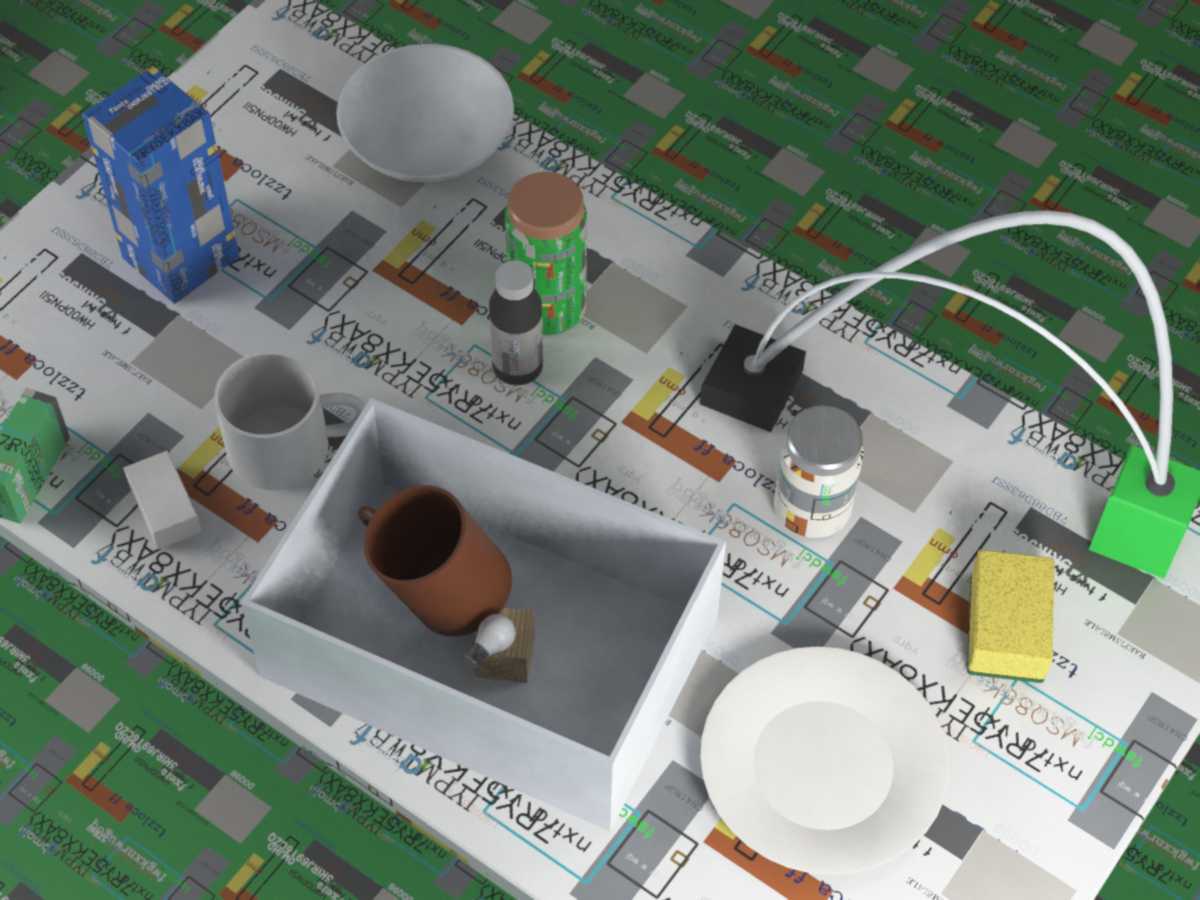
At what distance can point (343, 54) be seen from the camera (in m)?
2.074

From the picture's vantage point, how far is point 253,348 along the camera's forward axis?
1893mm

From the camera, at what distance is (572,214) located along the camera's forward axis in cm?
178.7

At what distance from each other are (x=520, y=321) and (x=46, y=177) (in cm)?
153.1

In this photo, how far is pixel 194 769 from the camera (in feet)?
8.671

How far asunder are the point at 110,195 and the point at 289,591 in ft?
1.302

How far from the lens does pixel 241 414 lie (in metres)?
1.841

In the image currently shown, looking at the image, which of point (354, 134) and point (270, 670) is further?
point (354, 134)

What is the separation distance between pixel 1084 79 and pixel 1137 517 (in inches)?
65.06

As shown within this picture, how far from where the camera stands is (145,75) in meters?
1.805

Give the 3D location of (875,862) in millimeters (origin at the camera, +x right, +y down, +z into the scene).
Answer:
(202, 303, 1631)

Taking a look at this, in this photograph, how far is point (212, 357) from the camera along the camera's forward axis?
188.8 cm

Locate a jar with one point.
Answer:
(818, 471)

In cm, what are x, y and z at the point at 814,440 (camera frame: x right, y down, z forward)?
(16.6, -0.7, 172.0)

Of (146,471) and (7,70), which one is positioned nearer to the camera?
(146,471)

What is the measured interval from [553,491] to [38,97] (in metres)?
1.774

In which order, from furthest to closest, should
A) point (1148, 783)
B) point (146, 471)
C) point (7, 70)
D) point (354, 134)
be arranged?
point (7, 70) > point (354, 134) > point (146, 471) > point (1148, 783)

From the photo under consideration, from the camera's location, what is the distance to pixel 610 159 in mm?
3154
